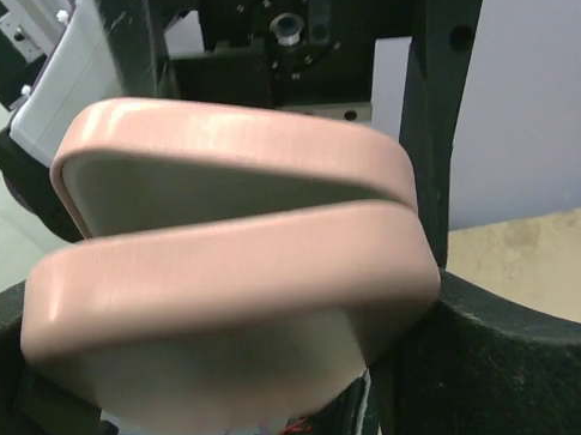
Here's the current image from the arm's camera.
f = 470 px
In reality, the pink case at (255,263) is 0.06 m wide.
Measured from the camera, the pink case at (255,263) is 0.07 m away.
